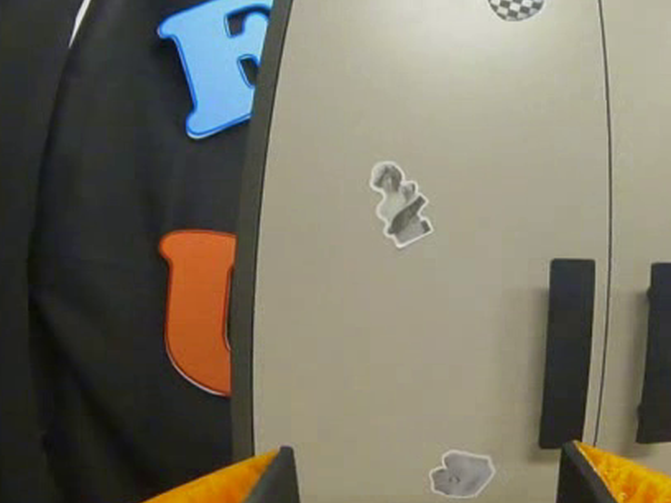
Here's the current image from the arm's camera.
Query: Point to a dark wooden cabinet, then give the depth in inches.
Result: not visible
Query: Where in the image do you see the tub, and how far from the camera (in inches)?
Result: tub not visible
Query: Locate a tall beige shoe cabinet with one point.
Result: (449, 319)
